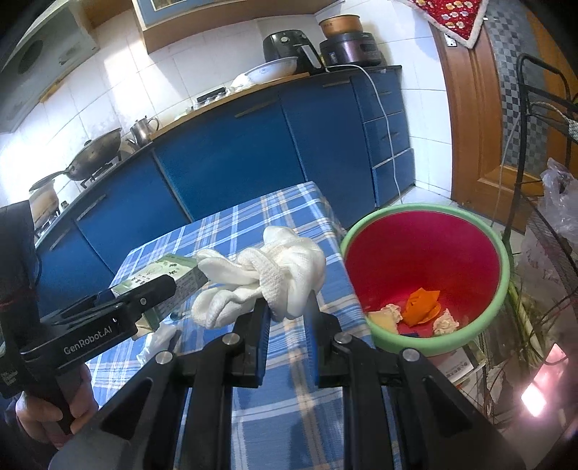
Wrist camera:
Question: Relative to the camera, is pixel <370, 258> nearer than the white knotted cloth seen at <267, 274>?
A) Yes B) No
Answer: B

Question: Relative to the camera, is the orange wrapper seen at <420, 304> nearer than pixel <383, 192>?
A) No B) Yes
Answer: B

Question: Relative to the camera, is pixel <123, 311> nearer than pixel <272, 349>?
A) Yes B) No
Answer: A

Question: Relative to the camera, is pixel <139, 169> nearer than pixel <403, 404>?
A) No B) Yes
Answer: A

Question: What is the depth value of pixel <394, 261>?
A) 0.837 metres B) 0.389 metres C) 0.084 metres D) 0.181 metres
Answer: B

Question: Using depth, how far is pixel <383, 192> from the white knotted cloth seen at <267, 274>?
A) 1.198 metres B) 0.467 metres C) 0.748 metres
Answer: A

